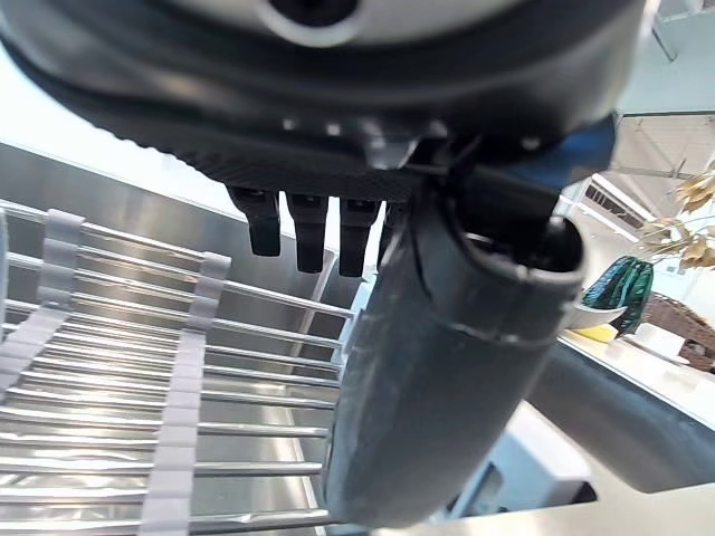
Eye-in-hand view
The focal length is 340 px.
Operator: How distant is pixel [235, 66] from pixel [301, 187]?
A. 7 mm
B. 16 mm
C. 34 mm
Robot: C.
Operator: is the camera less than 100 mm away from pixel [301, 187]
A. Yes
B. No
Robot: A.
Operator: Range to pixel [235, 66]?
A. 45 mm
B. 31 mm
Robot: A.
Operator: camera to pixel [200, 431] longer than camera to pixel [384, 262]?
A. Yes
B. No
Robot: A.
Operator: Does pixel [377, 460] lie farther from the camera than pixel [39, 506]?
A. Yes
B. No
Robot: B.
